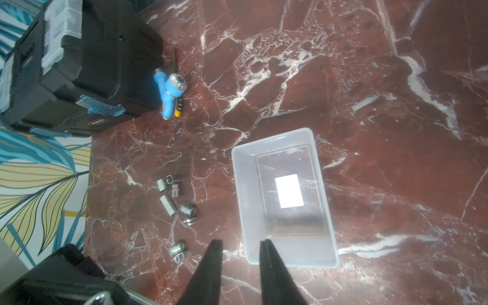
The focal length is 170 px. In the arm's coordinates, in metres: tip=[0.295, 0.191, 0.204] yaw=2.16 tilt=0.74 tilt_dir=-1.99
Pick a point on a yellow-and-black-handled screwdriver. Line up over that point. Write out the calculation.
Yellow-and-black-handled screwdriver: pixel (178, 107)
Going straight down, the gripper lands at: (294, 202)
Gap right in the image ≈ -0.241 m
Gap up in the image ≈ 0.179 m
Image right, in the arm's axes = (cos(yaw), sin(yaw)) = (cos(2.16), sin(2.16)) = (-0.556, 0.831)
Image up, in the arm's axes = (-sin(yaw), cos(yaw)) = (-0.831, -0.556)
Move = gap right × image right + gap up × image up = -0.241 × (-0.556, 0.831) + 0.179 × (-0.831, -0.556) = (-0.015, -0.300) m
Goal = tip + move = (0.295, 0.191) + (-0.015, -0.300) = (0.280, -0.109) m
Distance to move = √((-0.015)² + (-0.300)²) = 0.300 m
Already lined up (within 0.02 m)? 0.300 ≥ 0.02, so no
